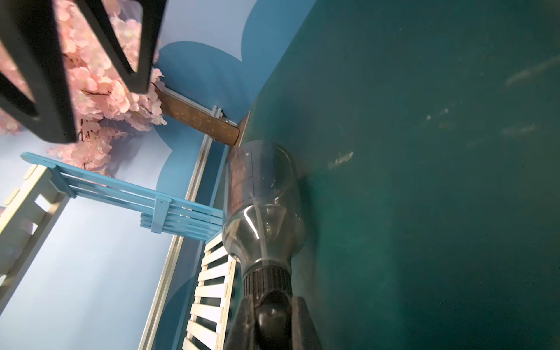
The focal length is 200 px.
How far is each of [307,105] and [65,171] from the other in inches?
12.86

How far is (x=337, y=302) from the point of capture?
0.446 ft

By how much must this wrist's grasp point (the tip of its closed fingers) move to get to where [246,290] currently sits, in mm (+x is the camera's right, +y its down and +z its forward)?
(-15, -3, 0)

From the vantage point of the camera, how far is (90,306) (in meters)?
0.479

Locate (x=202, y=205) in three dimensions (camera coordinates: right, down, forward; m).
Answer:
(-0.126, 0.031, 0.331)

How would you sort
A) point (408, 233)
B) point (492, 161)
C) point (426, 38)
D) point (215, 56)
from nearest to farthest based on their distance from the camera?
point (492, 161) < point (408, 233) < point (426, 38) < point (215, 56)

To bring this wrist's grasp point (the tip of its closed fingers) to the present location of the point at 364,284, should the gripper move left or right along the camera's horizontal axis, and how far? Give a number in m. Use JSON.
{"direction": "right", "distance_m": 0.055}

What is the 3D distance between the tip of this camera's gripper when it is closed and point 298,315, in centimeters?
2.4

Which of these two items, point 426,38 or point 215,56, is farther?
point 215,56

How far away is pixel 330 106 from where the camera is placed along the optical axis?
0.685 ft

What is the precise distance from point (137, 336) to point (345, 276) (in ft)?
2.082

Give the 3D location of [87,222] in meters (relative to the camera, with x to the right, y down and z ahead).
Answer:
(-0.499, 0.090, 0.515)

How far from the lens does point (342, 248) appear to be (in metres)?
0.144

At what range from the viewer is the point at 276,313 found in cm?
7.6

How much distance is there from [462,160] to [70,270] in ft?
2.421

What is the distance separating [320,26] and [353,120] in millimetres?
207

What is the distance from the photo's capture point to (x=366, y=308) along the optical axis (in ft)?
0.385

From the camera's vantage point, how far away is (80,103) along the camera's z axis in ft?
1.362

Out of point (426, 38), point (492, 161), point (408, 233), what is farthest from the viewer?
point (426, 38)

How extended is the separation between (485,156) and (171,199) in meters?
0.342

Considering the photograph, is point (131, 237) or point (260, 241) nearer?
point (260, 241)

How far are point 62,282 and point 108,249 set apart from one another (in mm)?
103

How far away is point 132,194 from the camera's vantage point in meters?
0.302

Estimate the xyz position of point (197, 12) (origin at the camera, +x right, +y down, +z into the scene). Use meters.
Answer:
(-0.178, -0.364, 0.438)

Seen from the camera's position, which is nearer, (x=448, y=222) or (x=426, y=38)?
(x=448, y=222)

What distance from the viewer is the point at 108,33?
141 millimetres

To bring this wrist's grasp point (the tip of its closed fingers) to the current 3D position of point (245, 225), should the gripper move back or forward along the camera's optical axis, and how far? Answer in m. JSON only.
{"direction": "forward", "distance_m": 0.028}
